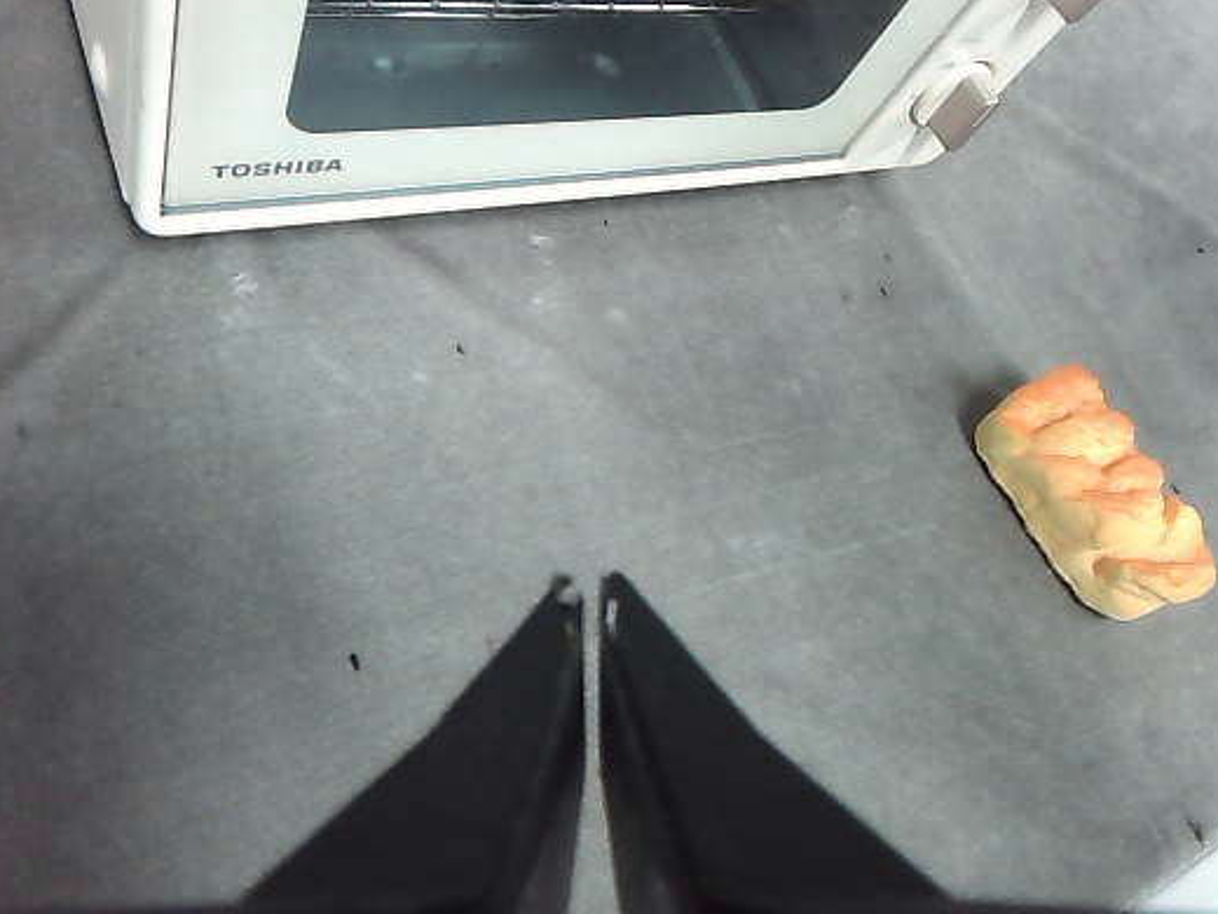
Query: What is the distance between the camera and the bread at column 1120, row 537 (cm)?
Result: 41.3 cm
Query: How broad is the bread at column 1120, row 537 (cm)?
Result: 5.6 cm
